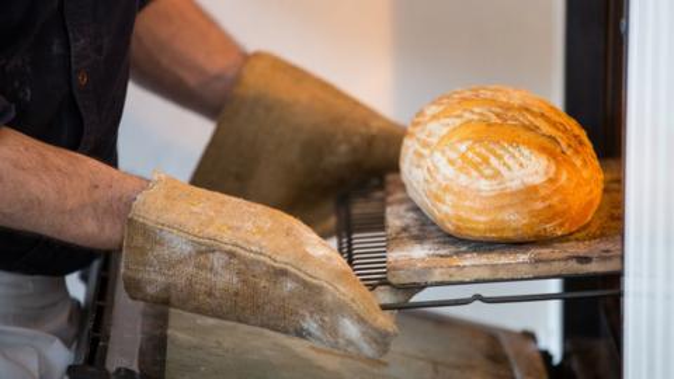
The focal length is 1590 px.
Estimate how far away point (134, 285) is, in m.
1.754
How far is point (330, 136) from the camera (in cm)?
231.0
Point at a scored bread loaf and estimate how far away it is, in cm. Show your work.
Pixel: (500, 166)
Opposite edges: (403, 143), (601, 190)
Span in the image = sqrt((601 - 403)^2 + (190 - 143)^2) = 204 px
Real span ≈ 23.4 cm
Distance from the camera = focal length * real span / span in the image = 1590 * 23.4 / 204 = 182.4 cm
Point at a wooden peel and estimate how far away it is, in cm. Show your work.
Pixel: (499, 258)
Opposite edges: (389, 250), (619, 239)
Span in the image = sqrt((619 - 389)^2 + (250 - 239)^2) = 230 px
Real span ≈ 26.1 cm
Distance from the camera = focal length * real span / span in the image = 1590 * 26.1 / 230 = 180.4 cm
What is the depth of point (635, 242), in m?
1.588
